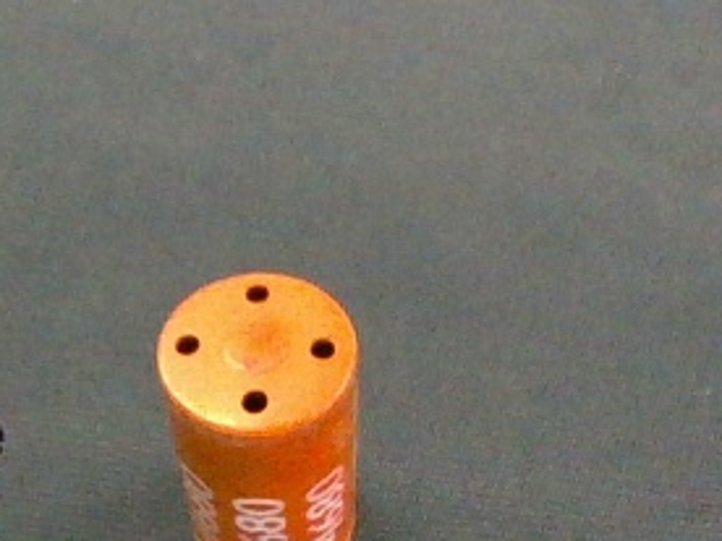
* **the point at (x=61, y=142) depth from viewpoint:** 0.403 m
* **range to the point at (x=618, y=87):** 0.439 m
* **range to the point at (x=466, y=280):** 0.361 m
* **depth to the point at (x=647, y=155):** 0.410 m
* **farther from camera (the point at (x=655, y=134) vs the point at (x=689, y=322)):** the point at (x=655, y=134)
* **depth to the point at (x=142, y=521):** 0.295 m
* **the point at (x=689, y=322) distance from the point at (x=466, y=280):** 0.073 m
